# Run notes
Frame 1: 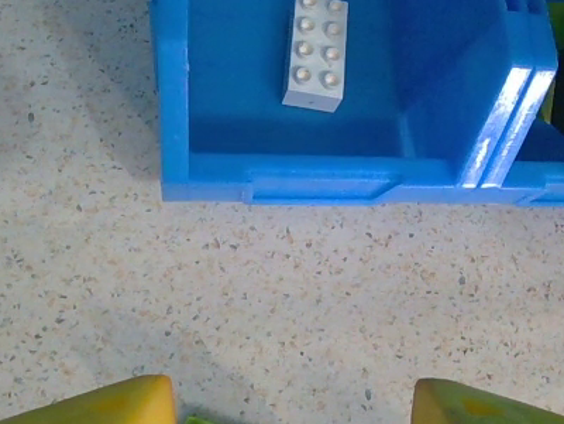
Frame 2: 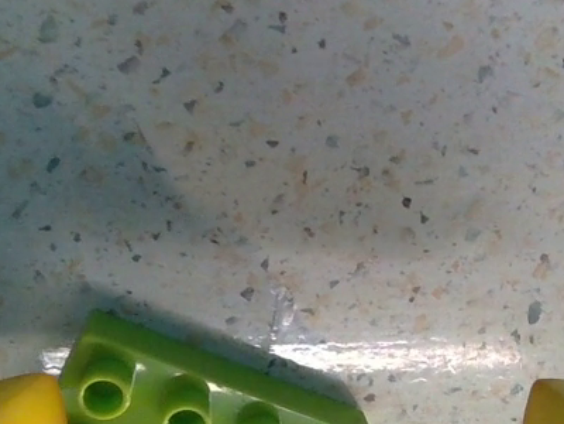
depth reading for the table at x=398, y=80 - 10.2 centimeters
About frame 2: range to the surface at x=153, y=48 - 9.4 centimeters
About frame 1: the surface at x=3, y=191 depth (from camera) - 28.3 centimeters
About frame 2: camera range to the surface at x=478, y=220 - 11.3 centimeters
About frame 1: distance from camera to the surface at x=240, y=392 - 27.9 centimeters
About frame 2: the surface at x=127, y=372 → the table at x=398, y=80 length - 7.3 centimeters
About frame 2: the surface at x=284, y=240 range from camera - 10.8 centimeters
